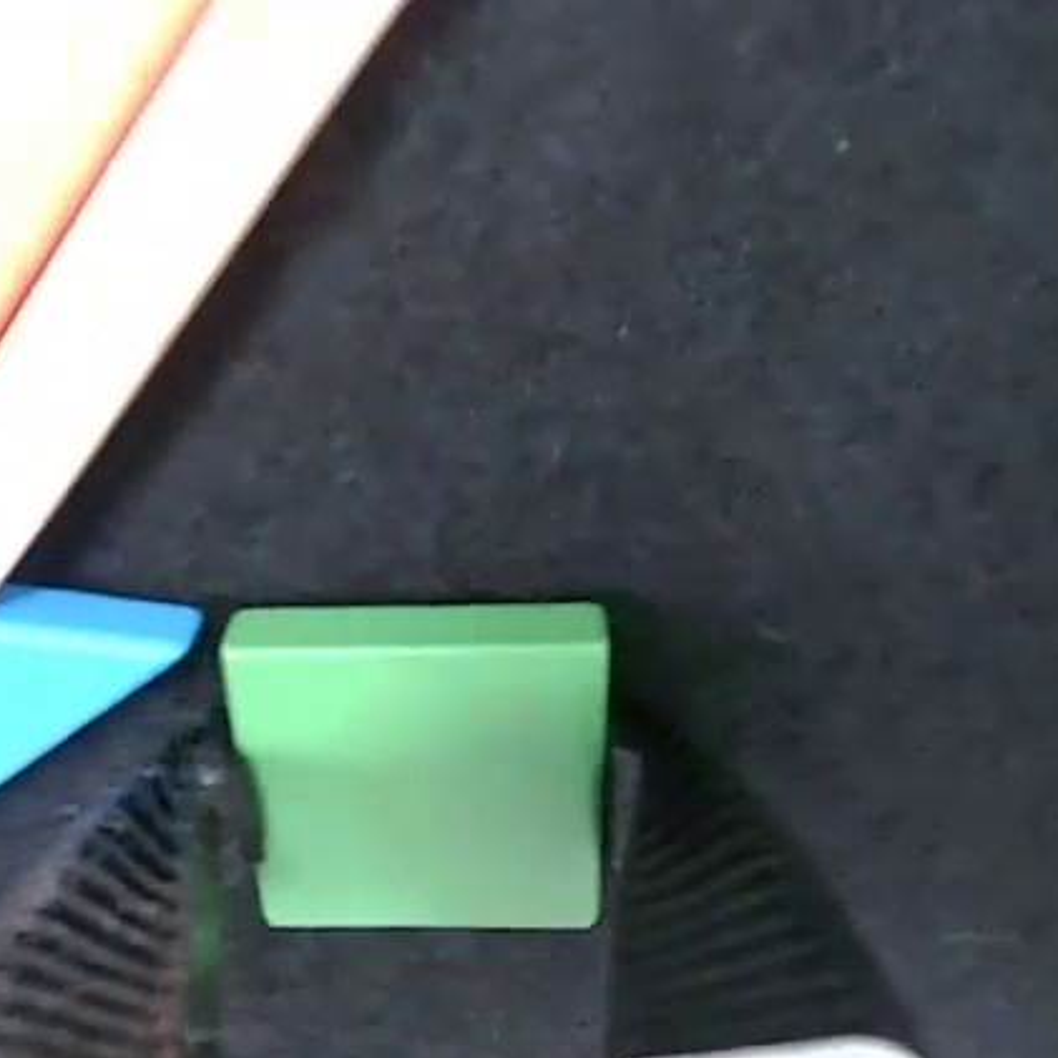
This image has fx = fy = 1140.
- Tell me the width of the green square in the real world. No need to be exact.
- About 35 mm.
- What's the distance to the green square from the camera position? No need to be exact.
- About 107 mm.
